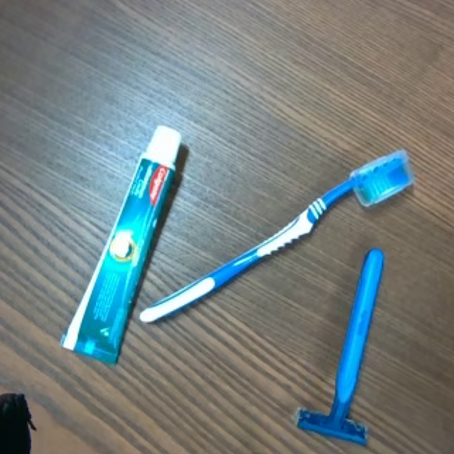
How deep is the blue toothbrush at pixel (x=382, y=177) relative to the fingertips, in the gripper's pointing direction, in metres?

around 0.20 m

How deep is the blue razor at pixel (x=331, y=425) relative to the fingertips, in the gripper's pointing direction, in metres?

around 0.12 m

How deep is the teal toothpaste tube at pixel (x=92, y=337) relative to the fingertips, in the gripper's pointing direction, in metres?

around 0.15 m

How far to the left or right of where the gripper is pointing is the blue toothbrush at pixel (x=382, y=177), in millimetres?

right 79 mm

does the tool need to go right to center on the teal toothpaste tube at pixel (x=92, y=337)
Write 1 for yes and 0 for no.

0

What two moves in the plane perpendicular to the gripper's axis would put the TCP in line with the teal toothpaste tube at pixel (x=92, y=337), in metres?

left 0.09 m and down 0.09 m

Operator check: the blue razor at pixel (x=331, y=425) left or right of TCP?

right

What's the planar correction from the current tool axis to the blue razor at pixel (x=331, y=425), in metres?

right 0.05 m and down 0.13 m

